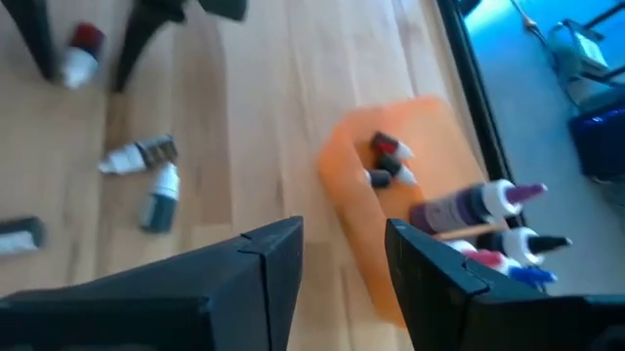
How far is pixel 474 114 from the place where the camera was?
411 millimetres

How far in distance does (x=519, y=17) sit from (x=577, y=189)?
1395 mm

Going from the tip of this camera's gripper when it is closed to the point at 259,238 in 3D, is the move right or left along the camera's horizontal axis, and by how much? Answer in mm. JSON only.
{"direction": "left", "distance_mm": 26}

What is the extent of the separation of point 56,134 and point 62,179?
3.2 cm

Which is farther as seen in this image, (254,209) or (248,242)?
(254,209)

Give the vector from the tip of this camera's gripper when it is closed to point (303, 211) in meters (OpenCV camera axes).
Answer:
(-0.023, 0.011, 0.155)

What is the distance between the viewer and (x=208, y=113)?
25.5 centimetres

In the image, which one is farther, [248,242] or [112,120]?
[112,120]

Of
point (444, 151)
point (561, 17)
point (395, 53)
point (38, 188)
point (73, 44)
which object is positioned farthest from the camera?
point (561, 17)

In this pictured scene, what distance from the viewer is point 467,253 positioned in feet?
0.657

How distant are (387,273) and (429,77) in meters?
0.267

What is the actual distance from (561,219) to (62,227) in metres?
2.332

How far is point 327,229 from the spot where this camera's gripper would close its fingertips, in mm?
163

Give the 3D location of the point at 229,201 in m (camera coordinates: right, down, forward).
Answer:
(-0.068, 0.019, 0.240)

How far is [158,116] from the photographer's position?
0.237 m

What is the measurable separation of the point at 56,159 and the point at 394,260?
8.66 inches

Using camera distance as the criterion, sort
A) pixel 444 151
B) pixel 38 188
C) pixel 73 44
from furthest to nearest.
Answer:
pixel 444 151, pixel 73 44, pixel 38 188

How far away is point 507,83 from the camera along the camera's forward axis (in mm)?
2078

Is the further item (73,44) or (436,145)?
(436,145)

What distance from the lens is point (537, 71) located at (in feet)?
7.569

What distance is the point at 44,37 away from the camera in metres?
0.193

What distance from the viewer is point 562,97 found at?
2.346 meters

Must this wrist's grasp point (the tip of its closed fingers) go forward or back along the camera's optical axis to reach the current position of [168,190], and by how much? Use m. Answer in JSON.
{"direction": "forward", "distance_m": 0.100}

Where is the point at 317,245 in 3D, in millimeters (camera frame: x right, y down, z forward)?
(0, 57, 261)

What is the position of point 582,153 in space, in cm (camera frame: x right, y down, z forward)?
(184.9, -15.5, 220.0)

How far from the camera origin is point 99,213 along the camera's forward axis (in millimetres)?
202

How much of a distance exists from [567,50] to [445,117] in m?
3.005
